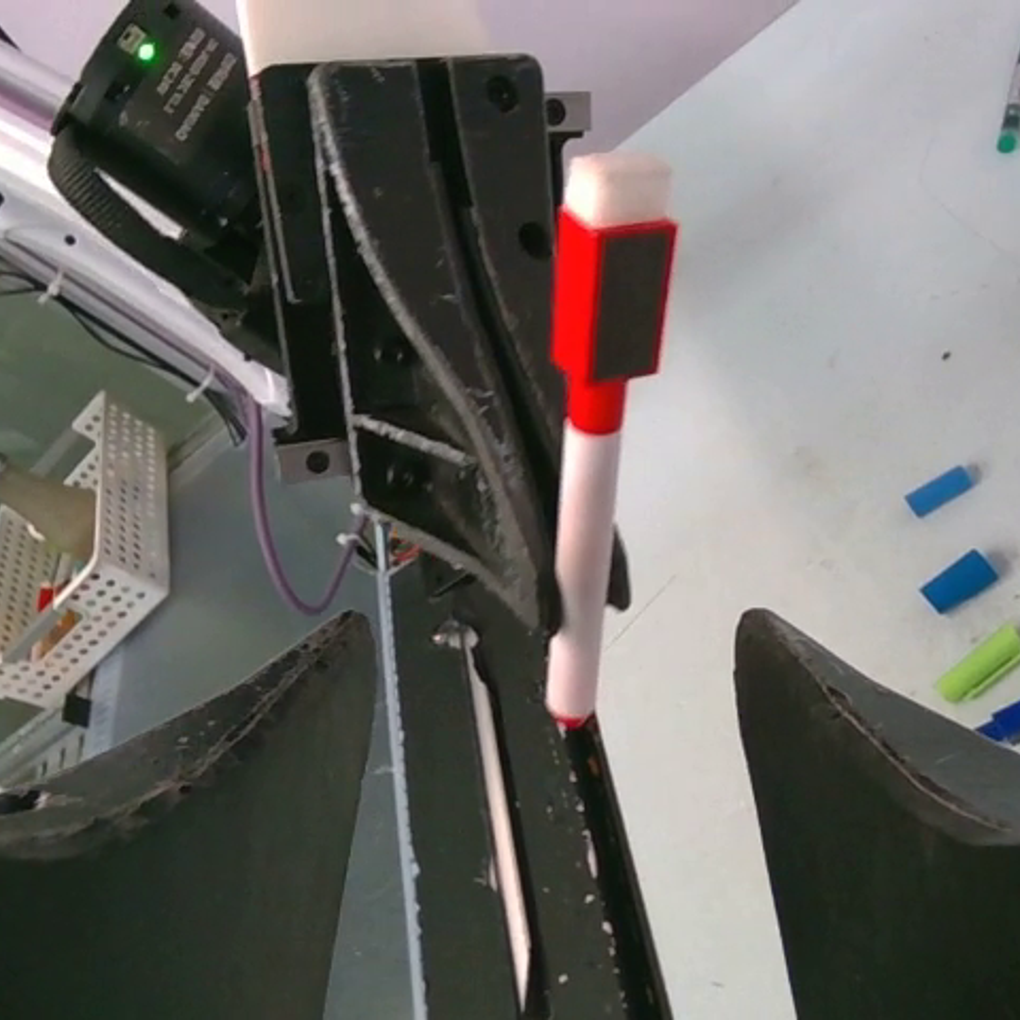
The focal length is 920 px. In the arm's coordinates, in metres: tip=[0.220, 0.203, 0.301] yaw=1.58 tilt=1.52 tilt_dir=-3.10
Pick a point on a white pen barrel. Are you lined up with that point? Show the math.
White pen barrel: at (591, 451)
Spot straight below the gripper: (1013, 924)
Error right in the picture ~ 0.018 m (measured in the arm's xy plane; from this camera angle, the point appears left of the landing spot)
Error up in the picture ~ 0.017 m
Picture right, in the arm's axes = (cos(yaw), sin(yaw)) = (cos(1.58), sin(1.58)) = (-0.009, 1.000)
Picture up, in the arm's axes = (-sin(yaw), cos(yaw)) = (-1.000, -0.009)
Move = error right * picture right + error up * picture up = 0.018 * (-0.009, 1.000) + 0.017 * (-1.000, -0.009) = (-0.017, 0.018) m
Goal = tip + move = (0.220, 0.203) + (-0.017, 0.018) = (0.203, 0.221) m
Distance to move = sqrt((-0.017)**2 + 0.018**2) = 0.025 m
Lined up (within 0.02 m)? 0.025 >= 0.02, so no
